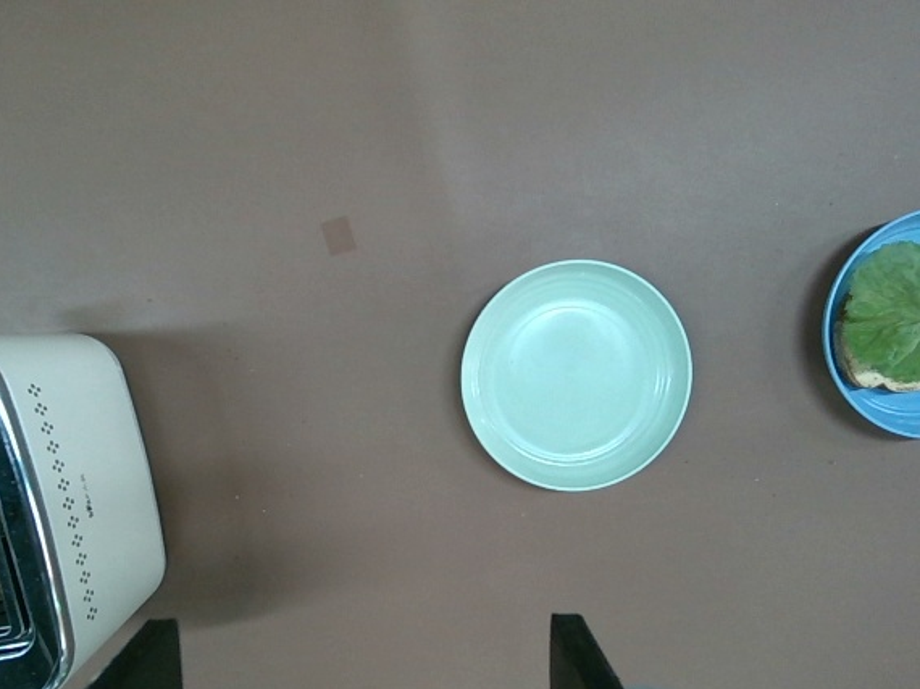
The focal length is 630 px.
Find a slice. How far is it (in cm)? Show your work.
Position in the image: (878, 326)
Edges: (877, 250), (877, 386)
Apparent span = 386 - 250 = 136 px
Physical span ~ 11.6 cm
Distance from the camera = focal length * physical span / apparent span = 630 * 11.6 / 136 = 53.7 cm
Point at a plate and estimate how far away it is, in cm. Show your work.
Position in the image: (577, 354)
Edges: (462, 375), (691, 375)
Apparent span = 691 - 462 = 229 px
Physical span ~ 19.8 cm
Distance from the camera = focal length * physical span / apparent span = 630 * 19.8 / 229 = 54.5 cm
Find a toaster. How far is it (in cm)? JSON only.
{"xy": [18, 467], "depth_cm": 38.3}
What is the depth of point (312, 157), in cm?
53.9
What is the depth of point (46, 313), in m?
0.55
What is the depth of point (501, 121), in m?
0.54
